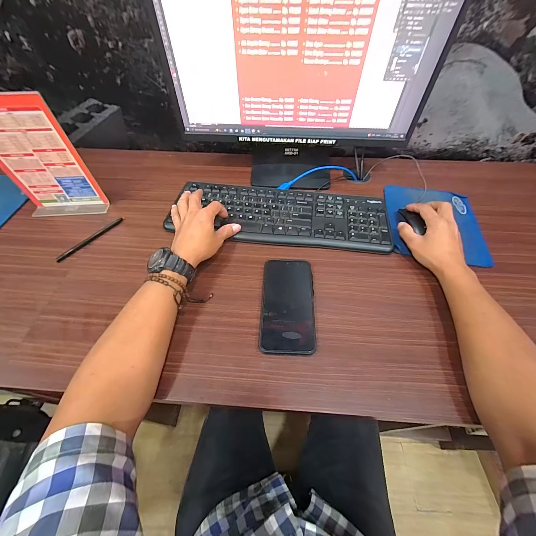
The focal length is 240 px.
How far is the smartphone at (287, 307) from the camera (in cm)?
38.2
